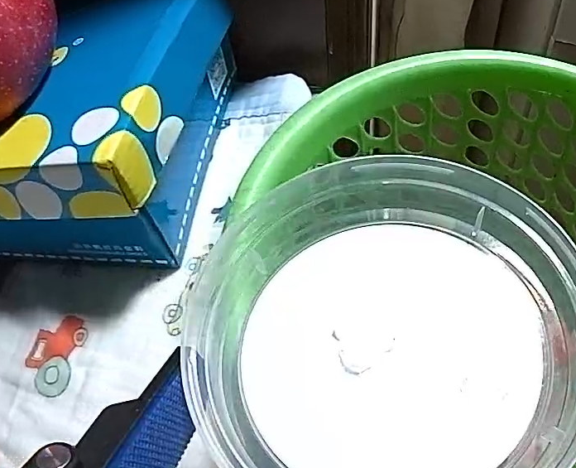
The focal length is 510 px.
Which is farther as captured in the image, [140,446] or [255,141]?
[255,141]

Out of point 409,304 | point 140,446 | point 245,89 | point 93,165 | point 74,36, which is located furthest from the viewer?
point 245,89

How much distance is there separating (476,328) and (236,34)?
261 mm

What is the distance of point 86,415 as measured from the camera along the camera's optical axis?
0.703 ft

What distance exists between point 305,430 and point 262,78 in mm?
269

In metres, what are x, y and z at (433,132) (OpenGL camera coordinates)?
(0.084, 0.060, -0.285)

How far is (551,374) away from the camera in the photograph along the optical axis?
0.100 m

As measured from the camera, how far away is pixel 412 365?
111 mm

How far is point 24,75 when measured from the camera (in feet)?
0.676

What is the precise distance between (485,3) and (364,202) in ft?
2.365

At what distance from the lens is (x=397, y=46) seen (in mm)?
665

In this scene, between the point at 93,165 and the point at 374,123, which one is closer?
the point at 93,165

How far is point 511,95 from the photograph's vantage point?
0.266 m

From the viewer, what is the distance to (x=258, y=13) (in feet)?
0.974

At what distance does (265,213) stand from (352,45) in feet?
0.768

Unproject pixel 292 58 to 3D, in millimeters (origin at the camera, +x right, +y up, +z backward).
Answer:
(0, 113, -318)

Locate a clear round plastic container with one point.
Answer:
(396, 354)

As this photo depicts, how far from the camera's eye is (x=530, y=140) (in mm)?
283

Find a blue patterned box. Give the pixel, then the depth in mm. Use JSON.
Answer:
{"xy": [81, 139], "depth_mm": 195}
